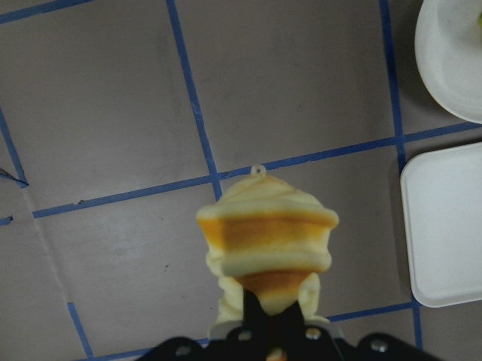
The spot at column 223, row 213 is 12.0 in above the work surface.
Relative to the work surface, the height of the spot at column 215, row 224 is 12.0 in.
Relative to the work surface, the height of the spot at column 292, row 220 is 12.1 in.
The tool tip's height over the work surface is 11.8 in.
